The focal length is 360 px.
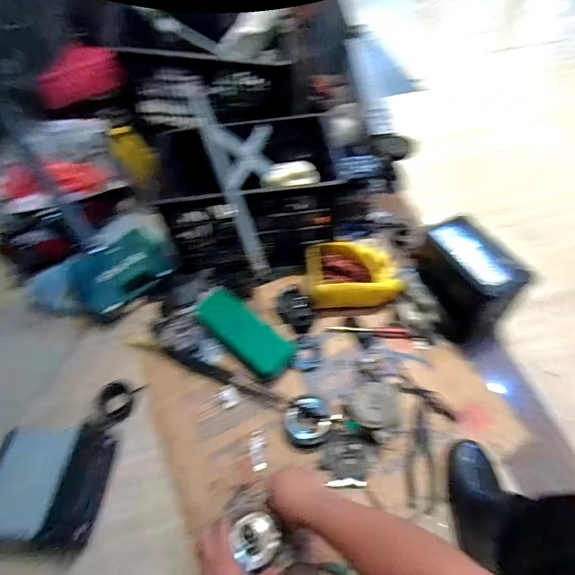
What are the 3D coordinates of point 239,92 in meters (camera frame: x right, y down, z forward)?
(-0.146, -0.590, 1.087)

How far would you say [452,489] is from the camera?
69.3 centimetres

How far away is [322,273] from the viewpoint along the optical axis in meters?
0.922

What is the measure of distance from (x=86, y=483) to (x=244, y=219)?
0.630 meters

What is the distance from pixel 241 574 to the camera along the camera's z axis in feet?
1.643

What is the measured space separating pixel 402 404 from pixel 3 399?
45.90 inches

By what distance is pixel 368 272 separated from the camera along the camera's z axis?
93.4 centimetres

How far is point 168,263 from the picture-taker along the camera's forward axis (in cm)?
104.3

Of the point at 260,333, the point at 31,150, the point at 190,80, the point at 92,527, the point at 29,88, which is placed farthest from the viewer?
the point at 29,88

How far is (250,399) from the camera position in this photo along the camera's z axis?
0.822 meters

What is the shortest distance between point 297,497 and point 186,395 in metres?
0.446

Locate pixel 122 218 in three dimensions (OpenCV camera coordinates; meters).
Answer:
(-0.611, -0.253, 1.328)

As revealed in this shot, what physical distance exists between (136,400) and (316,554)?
1.618ft

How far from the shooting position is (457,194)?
8.240ft

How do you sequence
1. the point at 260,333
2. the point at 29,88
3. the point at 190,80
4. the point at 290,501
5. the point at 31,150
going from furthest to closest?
the point at 29,88, the point at 31,150, the point at 190,80, the point at 260,333, the point at 290,501

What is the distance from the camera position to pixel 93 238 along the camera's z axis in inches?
45.42

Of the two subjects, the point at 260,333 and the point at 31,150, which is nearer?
the point at 260,333

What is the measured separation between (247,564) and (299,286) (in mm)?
598

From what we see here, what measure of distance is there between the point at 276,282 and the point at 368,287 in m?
0.260

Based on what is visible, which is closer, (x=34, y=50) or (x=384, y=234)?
(x=384, y=234)

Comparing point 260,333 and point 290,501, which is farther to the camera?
point 260,333

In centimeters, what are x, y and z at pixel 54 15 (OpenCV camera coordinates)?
(-82.0, -95.9, 126.4)

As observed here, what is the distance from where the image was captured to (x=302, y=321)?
0.903 m
